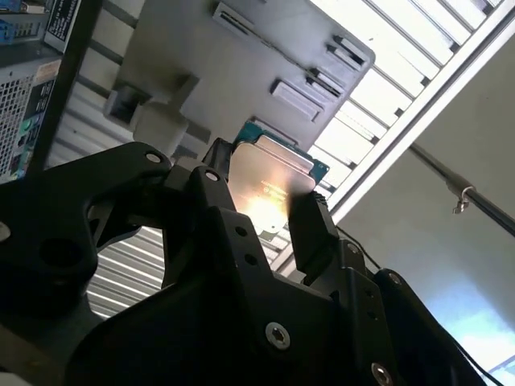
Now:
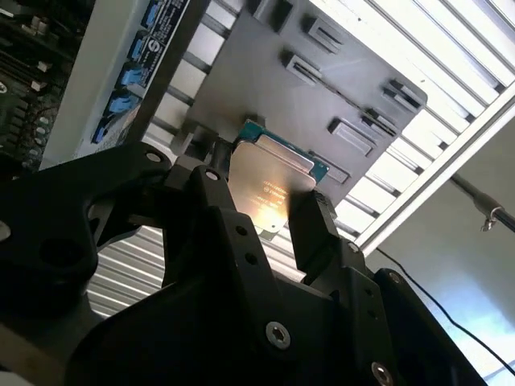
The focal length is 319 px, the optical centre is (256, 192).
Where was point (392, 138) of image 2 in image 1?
[338, 100]
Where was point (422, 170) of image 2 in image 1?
[378, 139]
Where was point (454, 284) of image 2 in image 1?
[445, 281]
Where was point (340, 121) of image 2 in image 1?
[282, 82]
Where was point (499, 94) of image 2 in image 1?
[453, 53]
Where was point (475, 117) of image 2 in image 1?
[430, 80]
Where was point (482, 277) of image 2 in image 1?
[473, 274]
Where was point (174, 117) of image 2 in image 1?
[104, 77]
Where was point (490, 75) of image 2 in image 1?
[444, 33]
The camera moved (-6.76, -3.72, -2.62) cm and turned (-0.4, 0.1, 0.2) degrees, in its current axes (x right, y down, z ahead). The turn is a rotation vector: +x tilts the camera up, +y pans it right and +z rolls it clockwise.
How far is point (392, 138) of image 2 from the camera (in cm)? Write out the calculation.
Match in image 1: (338, 100)
Lens distortion: small
With the camera's turn undone = (338, 100) rotated by (0.4, -0.1, -0.2) degrees = (337, 97)
Disparity in x = 337 - 392 = -55 px
Pixels from centre = 337 - 256 = 81 px
Depth = (focal length * move right - pixels from centre * move ahead) / disparity = (319 * (-6.76) - 81 * (-2.62)) / (-55) = (-2156.44 - (-212.22)) / (-55) = -1944.22 / (-55) = 35.3 cm
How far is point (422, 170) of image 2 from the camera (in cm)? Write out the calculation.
Match in image 1: (378, 139)
Lens distortion: small
With the camera's turn undone = (378, 139) rotated by (0.4, -0.1, -0.2) degrees = (377, 136)
Disparity in x = 377 - 422 = -45 px
Pixels from centre = 377 - 256 = 121 px
Depth = (focal length * move right - pixels from centre * move ahead) / disparity = (319 * (-6.76) - 121 * (-2.62)) / (-45) = (-2156.44 - (-317.02)) / (-45) = -1839.42 / (-45) = 40.9 cm
